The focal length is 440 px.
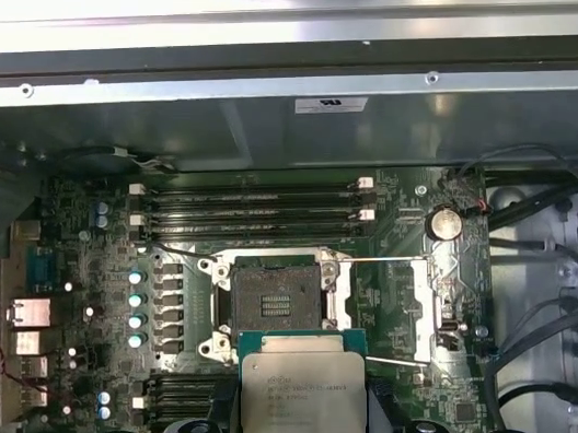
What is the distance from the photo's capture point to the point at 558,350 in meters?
0.298

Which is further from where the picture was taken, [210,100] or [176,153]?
[176,153]

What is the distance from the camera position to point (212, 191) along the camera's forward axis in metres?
0.293

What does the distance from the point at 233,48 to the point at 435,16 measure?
245mm

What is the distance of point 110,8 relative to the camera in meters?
0.328

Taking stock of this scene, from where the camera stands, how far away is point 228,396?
140mm

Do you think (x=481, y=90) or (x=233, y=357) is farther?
(x=233, y=357)

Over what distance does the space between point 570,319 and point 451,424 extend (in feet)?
0.350

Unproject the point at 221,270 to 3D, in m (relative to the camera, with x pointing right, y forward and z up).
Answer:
(-0.044, 0.284, -0.036)

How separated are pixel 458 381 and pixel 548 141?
15.7 cm

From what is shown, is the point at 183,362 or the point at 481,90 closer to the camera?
the point at 481,90

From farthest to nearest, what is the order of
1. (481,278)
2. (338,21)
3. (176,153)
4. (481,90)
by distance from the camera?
1. (338,21)
2. (481,278)
3. (176,153)
4. (481,90)

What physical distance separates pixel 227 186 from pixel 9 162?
4.99 inches

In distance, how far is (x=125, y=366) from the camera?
0.279 metres

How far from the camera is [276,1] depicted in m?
0.334

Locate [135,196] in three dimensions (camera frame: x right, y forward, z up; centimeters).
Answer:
(-9.9, 27.6, 1.3)

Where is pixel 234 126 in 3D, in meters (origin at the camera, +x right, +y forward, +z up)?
(-0.026, 0.207, 0.043)

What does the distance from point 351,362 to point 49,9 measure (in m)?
0.341

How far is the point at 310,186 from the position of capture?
293mm

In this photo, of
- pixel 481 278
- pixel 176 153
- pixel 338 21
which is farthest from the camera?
pixel 338 21

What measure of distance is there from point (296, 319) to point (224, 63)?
180 millimetres

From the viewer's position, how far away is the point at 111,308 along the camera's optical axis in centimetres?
28.4

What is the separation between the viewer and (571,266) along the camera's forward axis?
0.299 metres
